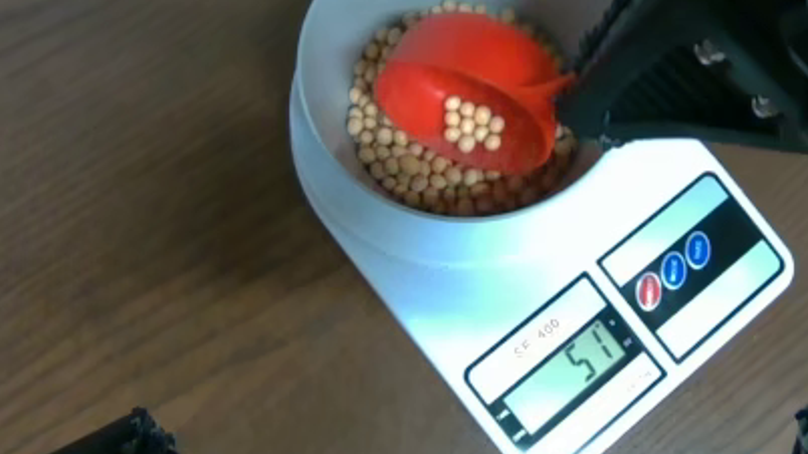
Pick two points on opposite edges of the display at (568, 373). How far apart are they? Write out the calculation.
Physical size ≈ 5.1 cm
Edge pixels: (515, 417), (612, 338)
Size in pixels = √((612 - 515)² + (417 - 338)²) = 125 px
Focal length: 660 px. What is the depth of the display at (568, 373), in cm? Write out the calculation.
Depth = focal length · physical size / size in pixels = 660 · 5.1 / 125 = 26.9 cm
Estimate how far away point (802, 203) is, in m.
0.31
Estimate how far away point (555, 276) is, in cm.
27.4
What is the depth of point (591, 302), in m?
0.27
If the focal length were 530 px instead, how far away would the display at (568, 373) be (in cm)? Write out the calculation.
Depth = focal length · physical size / size in pixels = 530 · 5.1 / 125 = 21.6 cm
